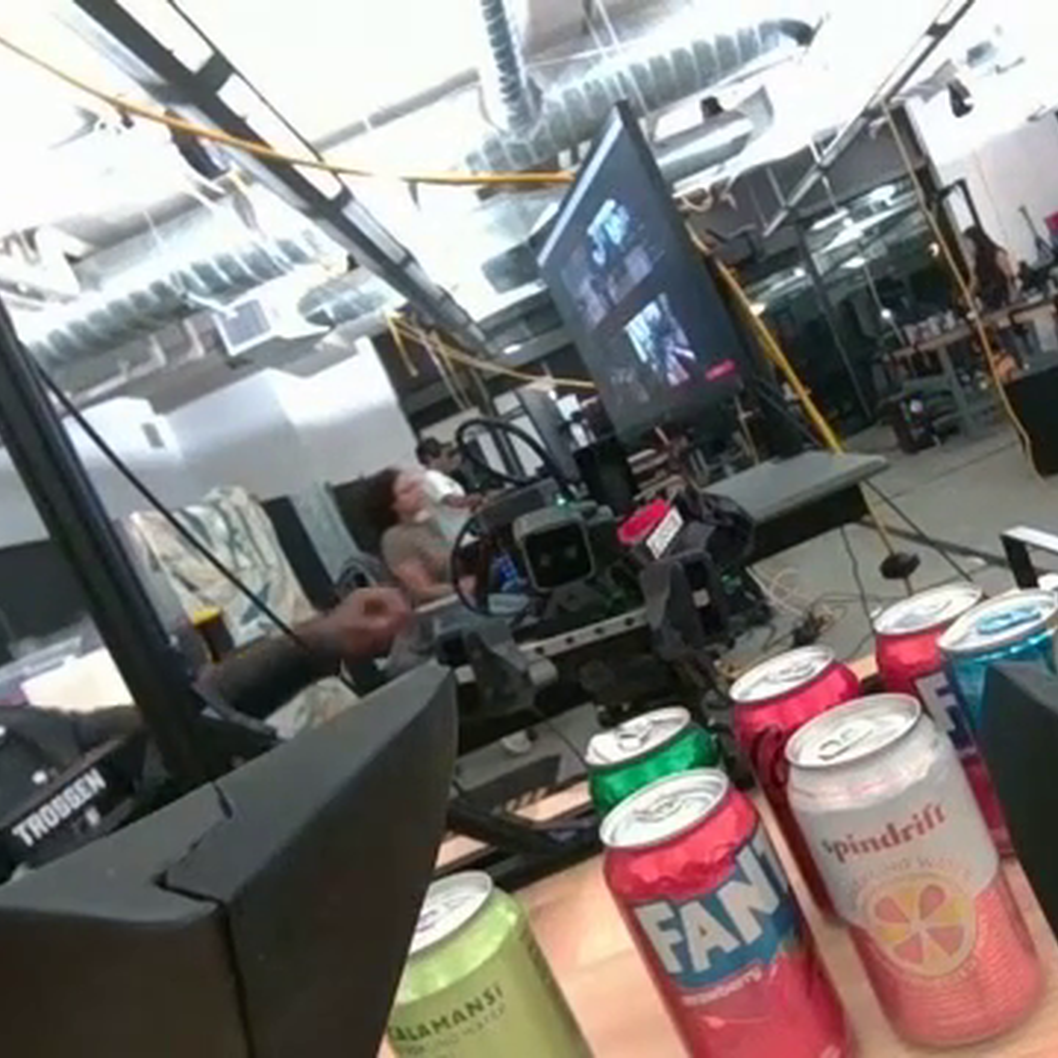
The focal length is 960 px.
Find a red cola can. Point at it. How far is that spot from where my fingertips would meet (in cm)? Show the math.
Where the fingertips would meet: pixel (730, 696), depth: about 10.9 cm
Red cola can: pixel (695, 868), depth: about 34.4 cm
Ahead = object depth - fingertip depth = 34.4 - 10.9 = 23.5 cm
Right of the fingertips: about 1.0 cm
Down from the fingertips: about 10.2 cm
Distance = sqrt(ahead^2 + right^2 + down^2) = sqrt(23.5^2 + 1.0^2 + 10.2^2) = 25.6 cm
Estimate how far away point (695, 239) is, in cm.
112.6
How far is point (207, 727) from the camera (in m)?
0.73
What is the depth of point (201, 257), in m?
4.19
